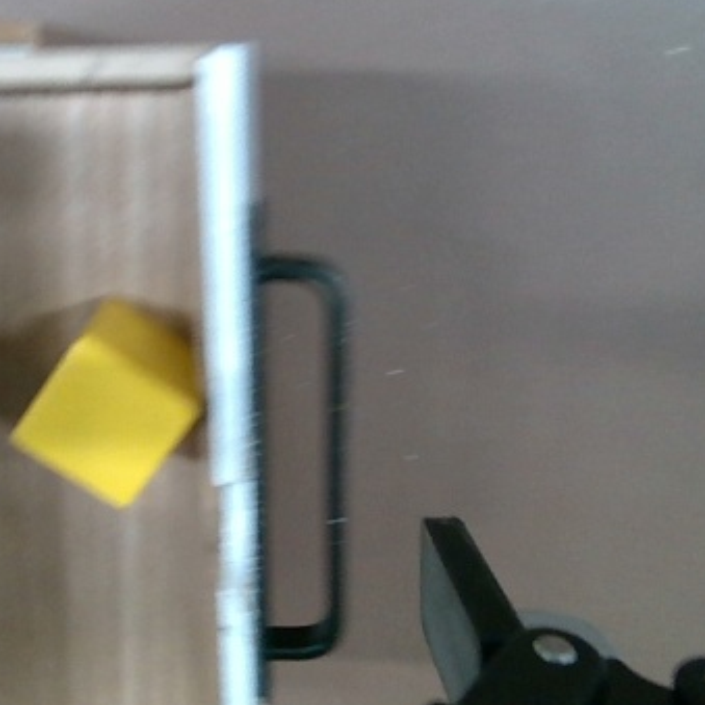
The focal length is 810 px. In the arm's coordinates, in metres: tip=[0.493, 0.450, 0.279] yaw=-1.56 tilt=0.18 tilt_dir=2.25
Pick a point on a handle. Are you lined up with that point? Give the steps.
Handle: pixel (312, 641)
Where the gripper would land: (242, 365)
Gap right in the picture ~ 0.022 m
Gap up in the picture ~ -0.127 m
Picture right, in the arm's axes = (cos(yaw), sin(yaw)) = (cos(-1.56), sin(-1.56)) = (0.011, -1.000)
Picture up, in the arm's axes = (-sin(yaw), cos(yaw)) = (1.000, 0.011)
Move = gap right * picture right + gap up * picture up = 0.022 * (0.011, -1.000) + (-0.127) * (1.000, 0.011) = (-0.127, -0.023) m
Goal = tip + move = (0.493, 0.450) + (-0.127, -0.023) = (0.366, 0.427) m
Distance to move = sqrt((-0.127)**2 + (-0.023)**2) = 0.129 m
Lined up (within 0.02 m)? 0.129 >= 0.02, so no
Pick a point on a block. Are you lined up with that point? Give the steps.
Block: pixel (115, 408)
Where the gripper would land: (242, 365)
Gap right in the picture ~ -0.040 m
Gap up in the picture ~ -0.016 m
Picture right, in the arm's axes = (cos(yaw), sin(yaw)) = (cos(-1.56), sin(-1.56)) = (0.011, -1.000)
Picture up, in the arm's axes = (-sin(yaw), cos(yaw)) = (1.000, 0.011)
Move = gap right * picture right + gap up * picture up = -0.040 * (0.011, -1.000) + (-0.016) * (1.000, 0.011) = (-0.016, 0.040) m
Goal = tip + move = (0.493, 0.450) + (-0.016, 0.040) = (0.477, 0.490) m
Distance to move = sqrt((-0.016)**2 + 0.040**2) = 0.043 m
Lined up (within 0.02 m)? 0.043 >= 0.02, so no
